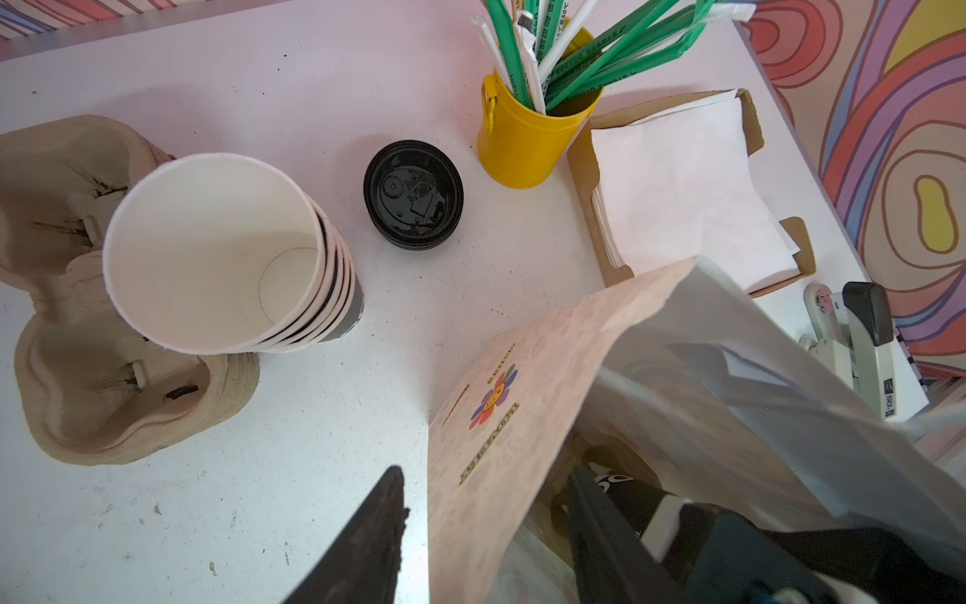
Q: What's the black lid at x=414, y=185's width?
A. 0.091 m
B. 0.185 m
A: A.
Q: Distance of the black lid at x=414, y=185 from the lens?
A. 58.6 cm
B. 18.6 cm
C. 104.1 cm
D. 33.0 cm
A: D.
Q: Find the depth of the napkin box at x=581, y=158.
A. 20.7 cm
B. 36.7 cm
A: B.
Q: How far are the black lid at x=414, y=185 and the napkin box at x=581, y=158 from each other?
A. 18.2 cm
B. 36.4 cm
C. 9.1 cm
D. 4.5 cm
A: A.
